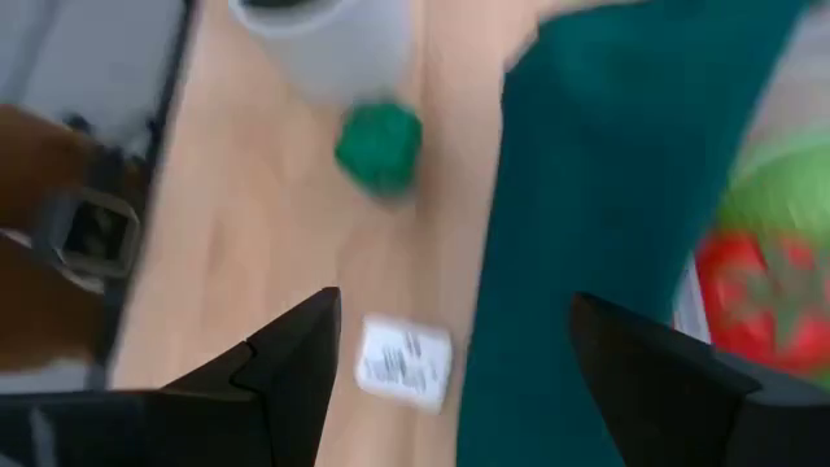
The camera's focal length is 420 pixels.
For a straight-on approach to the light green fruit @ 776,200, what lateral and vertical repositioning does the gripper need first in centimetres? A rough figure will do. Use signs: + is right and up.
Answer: 14, 1
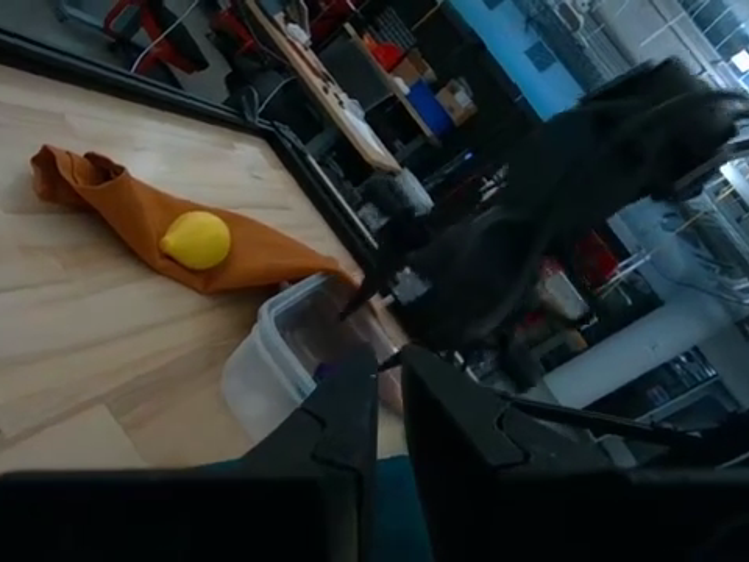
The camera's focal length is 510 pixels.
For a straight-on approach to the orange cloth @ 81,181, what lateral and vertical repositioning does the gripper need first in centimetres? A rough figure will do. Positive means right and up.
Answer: -17, 1
